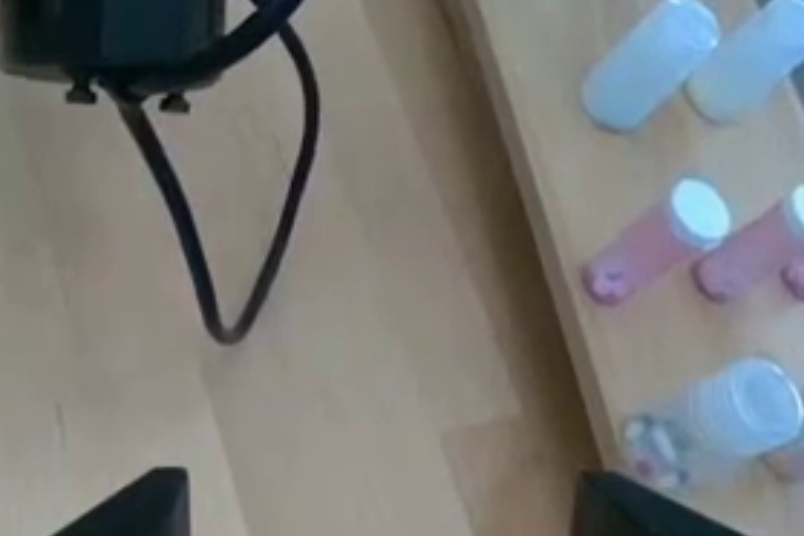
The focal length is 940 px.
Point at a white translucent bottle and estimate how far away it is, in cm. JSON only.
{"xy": [727, 419], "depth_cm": 32.9}
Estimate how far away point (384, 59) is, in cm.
48.4
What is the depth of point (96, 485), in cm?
34.4
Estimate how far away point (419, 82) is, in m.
0.485
